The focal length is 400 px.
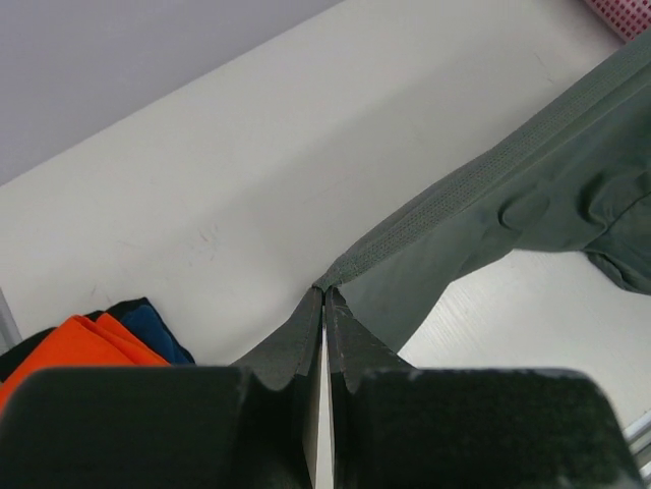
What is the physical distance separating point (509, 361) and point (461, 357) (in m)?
0.059

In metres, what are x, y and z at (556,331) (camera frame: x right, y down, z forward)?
(0.286, 0.100, 0.494)

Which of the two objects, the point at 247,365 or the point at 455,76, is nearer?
the point at 247,365

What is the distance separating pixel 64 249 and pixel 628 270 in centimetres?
73.2

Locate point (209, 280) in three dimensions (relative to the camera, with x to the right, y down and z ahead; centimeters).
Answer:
(-15.5, 3.9, 52.0)

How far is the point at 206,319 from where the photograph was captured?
1.669ft

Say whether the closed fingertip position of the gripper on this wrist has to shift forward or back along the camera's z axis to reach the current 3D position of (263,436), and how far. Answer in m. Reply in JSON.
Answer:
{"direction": "back", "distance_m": 0.107}

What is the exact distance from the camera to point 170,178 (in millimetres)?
555

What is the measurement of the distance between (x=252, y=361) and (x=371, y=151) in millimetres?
509

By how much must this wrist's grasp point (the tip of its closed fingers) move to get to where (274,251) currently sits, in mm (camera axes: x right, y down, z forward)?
(-69, -17, 378)

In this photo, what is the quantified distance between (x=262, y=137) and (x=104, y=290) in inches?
11.73

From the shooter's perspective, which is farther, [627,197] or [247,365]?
[627,197]

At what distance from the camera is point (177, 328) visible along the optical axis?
19.96 inches

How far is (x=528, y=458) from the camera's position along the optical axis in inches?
1.15

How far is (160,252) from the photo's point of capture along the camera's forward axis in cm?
53.1

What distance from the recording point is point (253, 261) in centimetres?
52.5

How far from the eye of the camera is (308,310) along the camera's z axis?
0.118 meters

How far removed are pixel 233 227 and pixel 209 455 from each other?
52.3 centimetres

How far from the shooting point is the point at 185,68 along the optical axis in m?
0.562

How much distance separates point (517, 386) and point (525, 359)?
522 millimetres

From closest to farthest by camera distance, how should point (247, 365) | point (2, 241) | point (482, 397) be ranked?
point (482, 397)
point (247, 365)
point (2, 241)

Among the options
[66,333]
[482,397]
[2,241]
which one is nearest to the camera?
[482,397]

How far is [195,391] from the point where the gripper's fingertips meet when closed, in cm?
11.7

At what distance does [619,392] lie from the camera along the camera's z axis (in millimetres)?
477

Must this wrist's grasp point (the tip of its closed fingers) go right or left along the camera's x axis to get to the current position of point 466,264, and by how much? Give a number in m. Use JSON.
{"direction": "right", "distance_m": 0.173}

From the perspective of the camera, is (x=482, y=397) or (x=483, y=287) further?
(x=483, y=287)

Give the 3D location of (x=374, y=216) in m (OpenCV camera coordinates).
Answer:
(0.062, -0.046, 0.533)
